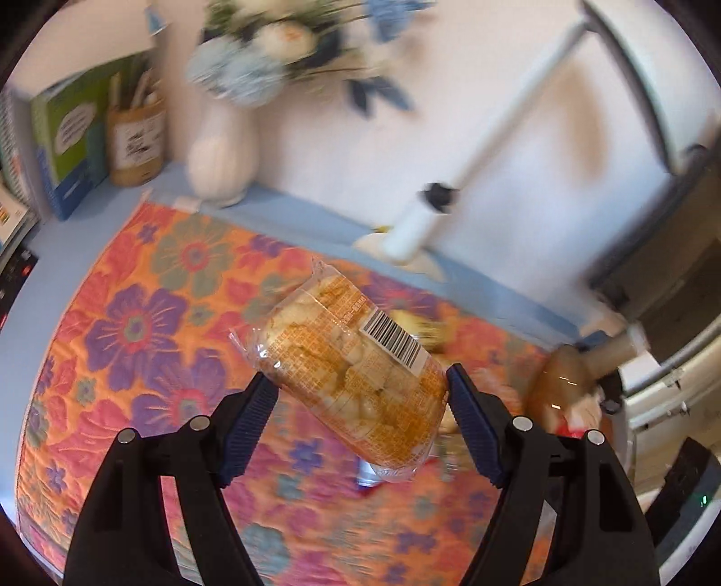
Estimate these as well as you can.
**Question:** Straight-line distance, point (x=188, y=222) to point (x=556, y=444)? Measure in cm.
**Answer:** 36.6 cm.

**Question:** Tell me the distance between the camera and point (x=372, y=126). Measure in cm.
**Answer:** 29.8 cm.

**Question:** closer one? point (x=560, y=134) / point (x=519, y=244)
**Answer:** Point (x=560, y=134).

**Question:** How far would I have to move to get from point (x=215, y=133) to point (x=560, y=134) in a straight line? Measure in cm.
**Answer:** 43.6 cm.

**Question:** Distance of point (x=215, y=133) from the lens? Measure in cm.
**Answer:** 23.7 cm.

**Question:** Roughly how much farther back than point (x=556, y=444) is point (x=188, y=222)? Measure in cm.
**Answer:** 21.4 cm.

**Question:** From the camera, how far is point (x=417, y=207)? Measure in cm.
**Answer:** 31.1 cm.

